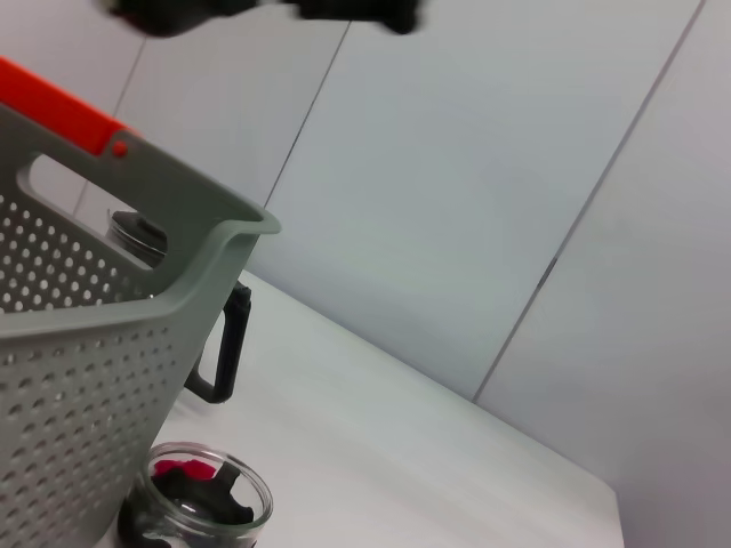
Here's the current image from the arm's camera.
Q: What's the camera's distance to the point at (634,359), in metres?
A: 0.847m
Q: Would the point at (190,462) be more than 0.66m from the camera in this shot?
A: no
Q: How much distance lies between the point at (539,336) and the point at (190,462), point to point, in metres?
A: 0.572m
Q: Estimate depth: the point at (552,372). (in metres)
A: 0.877m
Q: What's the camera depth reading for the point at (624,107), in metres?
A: 0.825m
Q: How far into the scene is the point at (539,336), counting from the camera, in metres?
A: 0.878m
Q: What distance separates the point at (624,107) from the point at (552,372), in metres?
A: 0.331m
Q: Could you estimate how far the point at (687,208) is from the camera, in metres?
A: 0.818m
